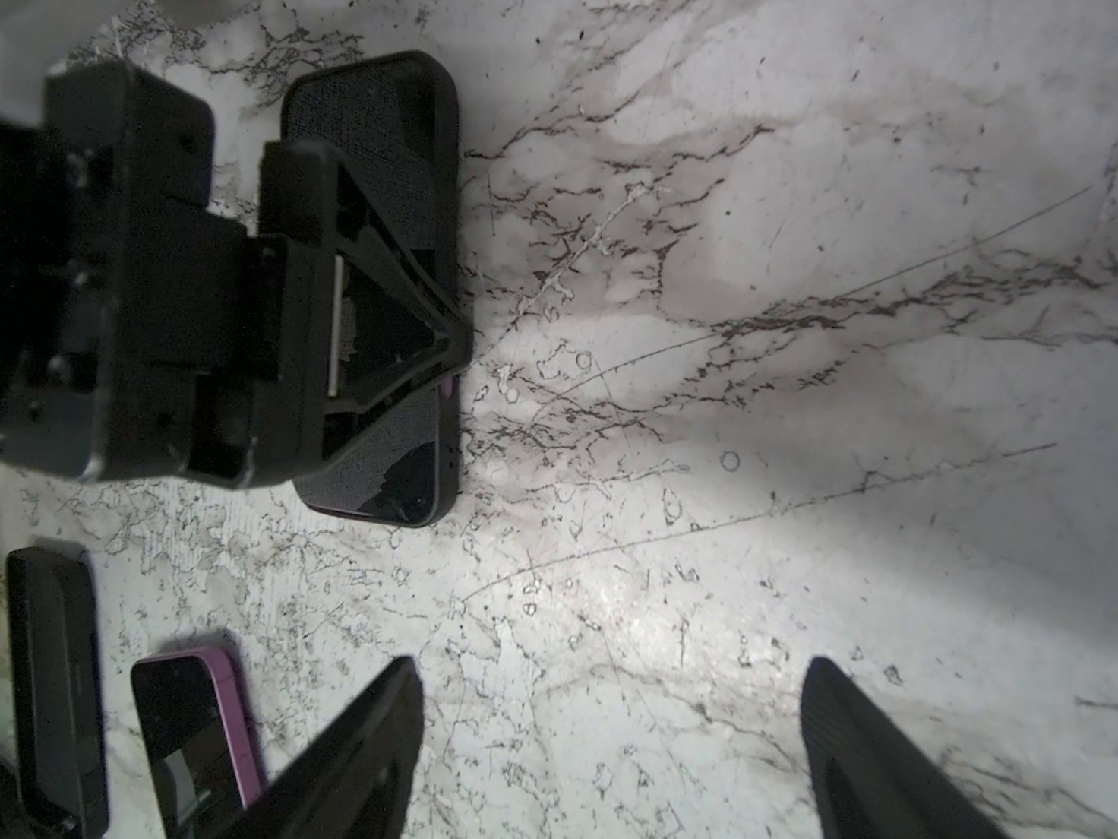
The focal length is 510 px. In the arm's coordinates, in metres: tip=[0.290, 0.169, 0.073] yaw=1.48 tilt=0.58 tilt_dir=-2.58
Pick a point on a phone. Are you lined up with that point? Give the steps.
Phone: pixel (187, 692)
Where the gripper would land: (687, 575)
Gap right in the picture ≈ -0.230 m
Gap up in the picture ≈ -0.076 m
Picture right, in the arm's axes = (cos(yaw), sin(yaw)) = (cos(1.48), sin(1.48)) = (0.091, 0.996)
Picture up, in the arm's axes = (-sin(yaw), cos(yaw)) = (-0.996, 0.091)
Move = gap right × picture right + gap up × picture up = -0.230 × (0.091, 0.996) + (-0.076) × (-0.996, 0.091) = (0.055, -0.236) m
Target = tip + move = (0.290, 0.169) + (0.055, -0.236) = (0.345, -0.067) m
Distance to move = √(0.055² + (-0.236)²) = 0.242 m
Lined up (within 0.02 m)? 0.242 ≥ 0.02, so no
